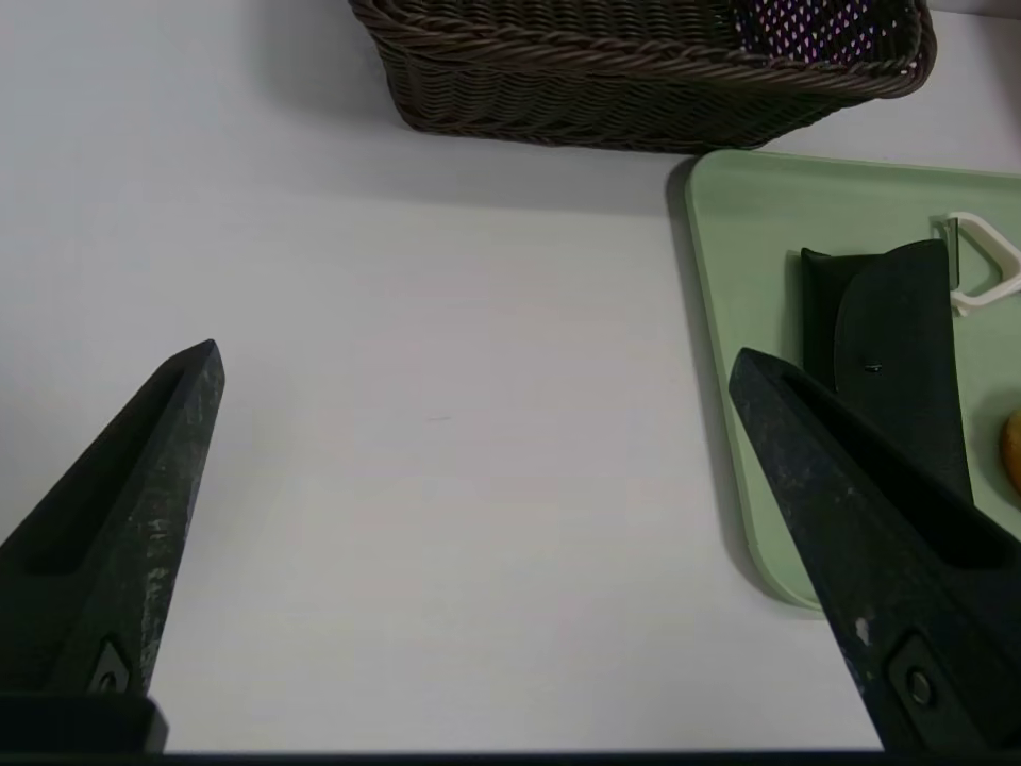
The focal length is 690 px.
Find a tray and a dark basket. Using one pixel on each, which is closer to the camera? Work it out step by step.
Tray: pixel (774, 203), depth ≈ 41.3 cm
Dark basket: pixel (660, 76), depth ≈ 31.6 cm
Comparison: 31.6 < 41.3
Answer: dark basket
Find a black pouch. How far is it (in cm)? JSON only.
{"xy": [877, 349], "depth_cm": 34.2}
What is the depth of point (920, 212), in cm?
42.6
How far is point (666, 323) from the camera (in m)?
0.375
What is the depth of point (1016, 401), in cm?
38.1
